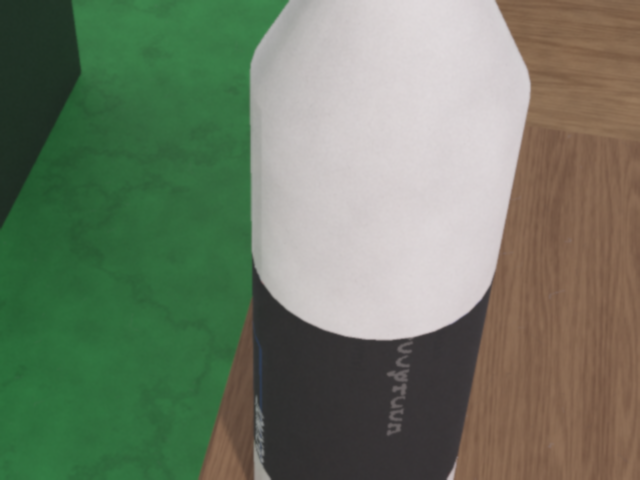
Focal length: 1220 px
(1) Is distance camera to the point at (421, 328) smaller than 200 mm? (Y/N)
Solution: N
(2) How far does the point at (380, 135) lie from the point of view of this shot, in mm?
Solution: 350 mm
(3) Find the depth of the point at (586, 150). [mm]
Solution: 714 mm
(4) Depth of the point at (223, 470) from the viewer, in mm?
Solution: 553 mm
(5) In the actual world, the point at (513, 69) is how far from the point at (223, 470), in mm?
Solution: 262 mm
